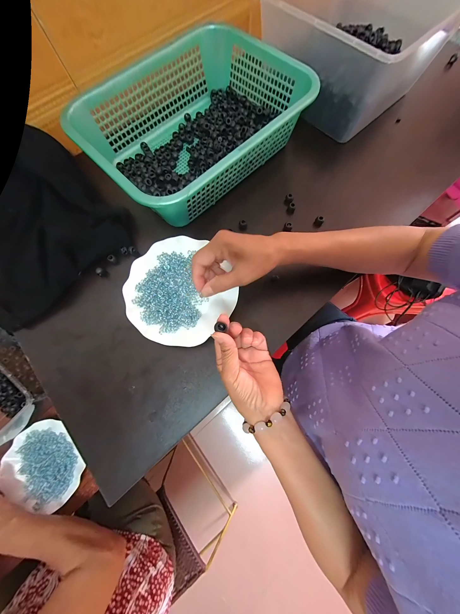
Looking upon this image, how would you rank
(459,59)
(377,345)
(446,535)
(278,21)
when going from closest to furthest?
(446,535)
(377,345)
(278,21)
(459,59)

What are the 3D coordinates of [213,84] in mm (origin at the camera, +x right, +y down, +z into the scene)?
(-38, -514, 469)

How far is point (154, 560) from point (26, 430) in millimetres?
427

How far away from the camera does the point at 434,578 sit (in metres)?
0.12

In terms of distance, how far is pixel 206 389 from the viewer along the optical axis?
1.023 ft

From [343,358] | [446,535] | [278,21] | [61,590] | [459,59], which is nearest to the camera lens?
[446,535]

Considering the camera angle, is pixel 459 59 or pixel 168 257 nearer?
pixel 168 257

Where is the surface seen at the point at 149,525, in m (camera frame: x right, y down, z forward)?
(-0.205, 0.553, 0.515)

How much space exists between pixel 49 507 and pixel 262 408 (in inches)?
21.58

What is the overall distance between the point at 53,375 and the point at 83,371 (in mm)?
46

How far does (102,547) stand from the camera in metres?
0.37

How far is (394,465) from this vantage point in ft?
0.51

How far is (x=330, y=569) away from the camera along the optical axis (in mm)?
235

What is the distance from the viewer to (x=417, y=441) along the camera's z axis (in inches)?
6.07

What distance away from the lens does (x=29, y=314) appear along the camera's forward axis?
33.7cm

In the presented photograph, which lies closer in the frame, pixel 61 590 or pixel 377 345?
pixel 377 345

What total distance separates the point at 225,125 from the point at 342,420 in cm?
56.0

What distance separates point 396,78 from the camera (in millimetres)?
347

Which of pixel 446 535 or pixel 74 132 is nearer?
pixel 446 535

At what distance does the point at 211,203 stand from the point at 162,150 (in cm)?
17.5

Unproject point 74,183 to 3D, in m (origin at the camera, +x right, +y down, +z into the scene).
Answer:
(-0.266, -0.211, 0.346)

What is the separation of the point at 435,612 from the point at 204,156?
587 mm

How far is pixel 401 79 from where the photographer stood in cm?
36.3
